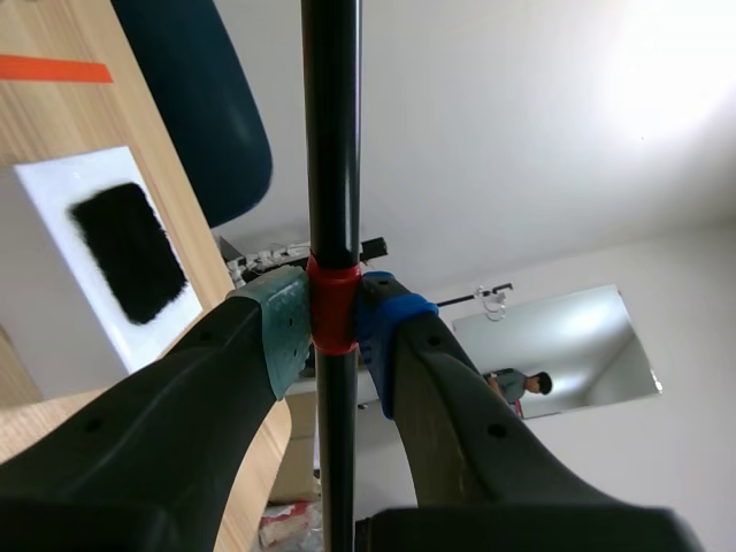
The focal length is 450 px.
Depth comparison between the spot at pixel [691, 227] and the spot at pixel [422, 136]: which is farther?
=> spot at pixel [691, 227]
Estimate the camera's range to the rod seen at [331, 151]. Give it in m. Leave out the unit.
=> 0.10
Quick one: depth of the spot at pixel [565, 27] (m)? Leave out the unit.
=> 1.48
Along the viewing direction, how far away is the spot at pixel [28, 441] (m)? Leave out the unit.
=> 0.31
